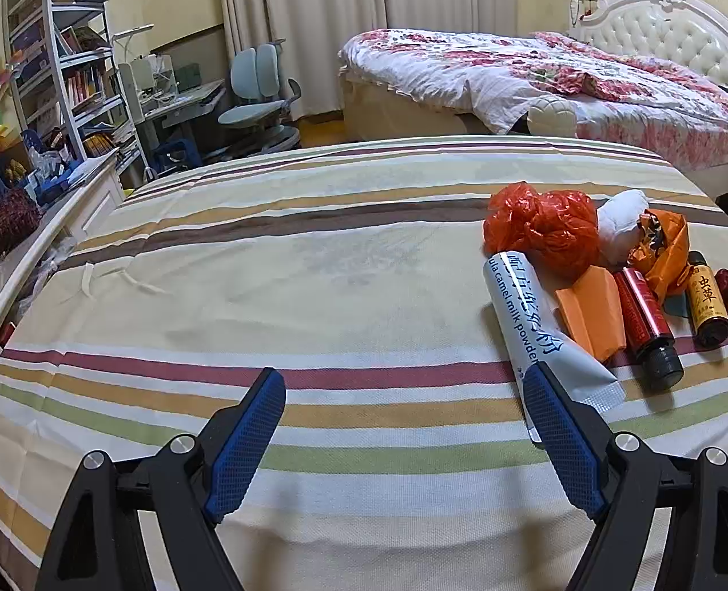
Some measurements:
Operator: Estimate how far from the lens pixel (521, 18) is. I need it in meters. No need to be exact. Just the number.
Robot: 2.2
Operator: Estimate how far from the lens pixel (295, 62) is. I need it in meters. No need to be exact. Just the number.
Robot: 2.2
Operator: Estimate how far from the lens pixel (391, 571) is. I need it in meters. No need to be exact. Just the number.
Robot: 0.1
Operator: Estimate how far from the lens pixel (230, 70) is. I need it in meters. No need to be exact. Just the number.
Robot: 2.1
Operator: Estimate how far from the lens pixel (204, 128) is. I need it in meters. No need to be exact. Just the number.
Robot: 2.3
